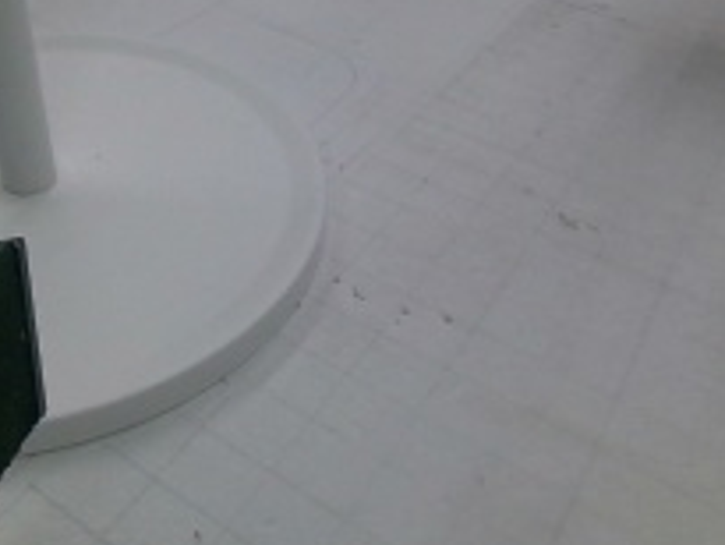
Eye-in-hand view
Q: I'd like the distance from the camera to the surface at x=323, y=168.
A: about 11in
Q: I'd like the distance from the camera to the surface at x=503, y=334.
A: about 10in
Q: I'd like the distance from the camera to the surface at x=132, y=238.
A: about 10in
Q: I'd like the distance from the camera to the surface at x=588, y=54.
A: about 16in
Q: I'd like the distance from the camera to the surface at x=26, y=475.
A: about 8in
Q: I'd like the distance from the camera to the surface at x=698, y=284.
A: about 11in
